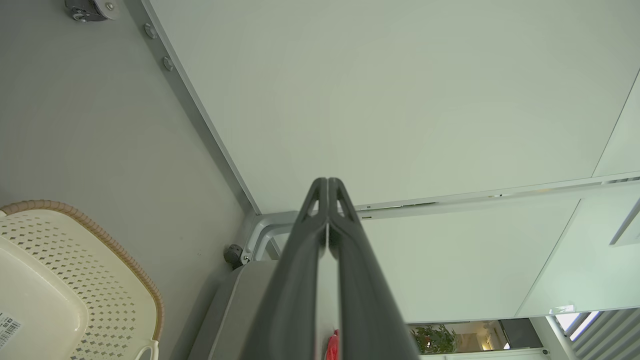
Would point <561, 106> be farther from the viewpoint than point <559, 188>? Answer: no
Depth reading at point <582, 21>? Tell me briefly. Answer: 45.1 centimeters or so.
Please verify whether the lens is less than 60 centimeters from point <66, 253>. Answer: yes
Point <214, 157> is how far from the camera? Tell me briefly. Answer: About 78.5 centimeters from the camera.
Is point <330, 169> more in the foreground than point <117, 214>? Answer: no
